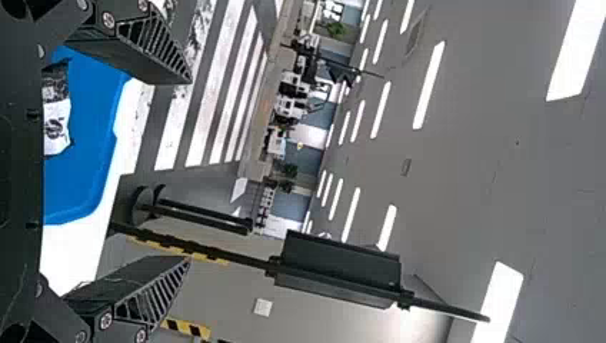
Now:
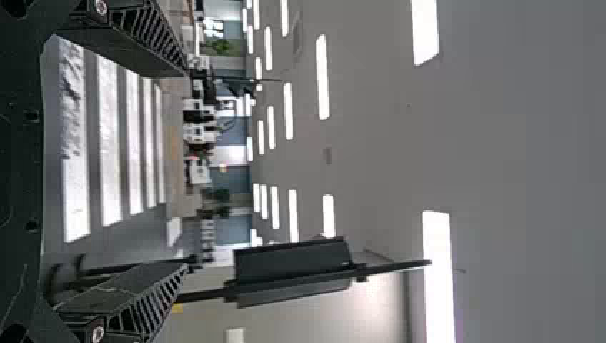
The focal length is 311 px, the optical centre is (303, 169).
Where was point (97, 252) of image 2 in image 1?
[174, 187]
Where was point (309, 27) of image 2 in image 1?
[431, 30]
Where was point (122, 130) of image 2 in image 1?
[224, 86]
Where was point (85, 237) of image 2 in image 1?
[168, 171]
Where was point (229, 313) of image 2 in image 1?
[265, 286]
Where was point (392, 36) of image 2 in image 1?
[526, 61]
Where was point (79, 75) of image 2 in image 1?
[205, 27]
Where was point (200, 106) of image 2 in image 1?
[298, 82]
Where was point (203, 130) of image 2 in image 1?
[293, 105]
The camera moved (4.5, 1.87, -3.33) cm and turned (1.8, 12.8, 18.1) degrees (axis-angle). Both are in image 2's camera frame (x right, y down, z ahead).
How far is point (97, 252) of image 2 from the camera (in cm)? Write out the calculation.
Same point in image 1: (174, 187)
Lens distortion: small
Without the rotation = (174, 187) rotated by (-1.8, -12.8, -18.1) degrees = (99, 256)
Shift in y = 256 − 252 = 4 px, too small to triangulate
Estimated depth ≈ 272.2 cm
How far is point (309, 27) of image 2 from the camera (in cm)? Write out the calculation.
Same point in image 1: (431, 30)
Lens distortion: small
Without the rotation = (431, 30) rotated by (-1.8, -12.8, -18.1) degrees = (311, 27)
Shift in x = 311 − 309 = 2 px, too small to triangulate
Estimated depth ≈ 502.2 cm
